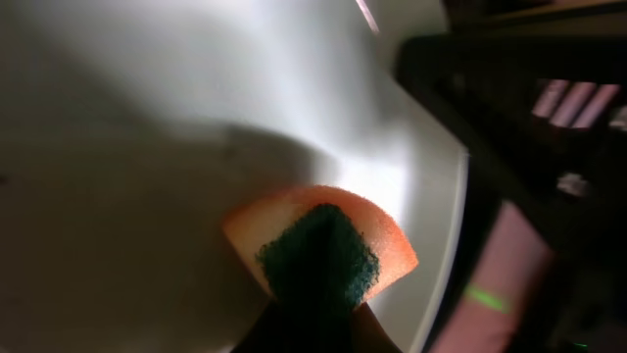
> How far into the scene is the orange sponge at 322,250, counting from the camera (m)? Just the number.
0.077
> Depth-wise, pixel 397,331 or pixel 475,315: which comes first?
pixel 397,331
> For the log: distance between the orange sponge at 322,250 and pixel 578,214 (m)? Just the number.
0.068
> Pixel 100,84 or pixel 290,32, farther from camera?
pixel 290,32
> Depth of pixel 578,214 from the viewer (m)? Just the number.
0.083
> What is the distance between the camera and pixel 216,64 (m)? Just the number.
0.079
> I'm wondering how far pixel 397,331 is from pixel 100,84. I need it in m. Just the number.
0.134
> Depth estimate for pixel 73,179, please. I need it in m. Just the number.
0.066
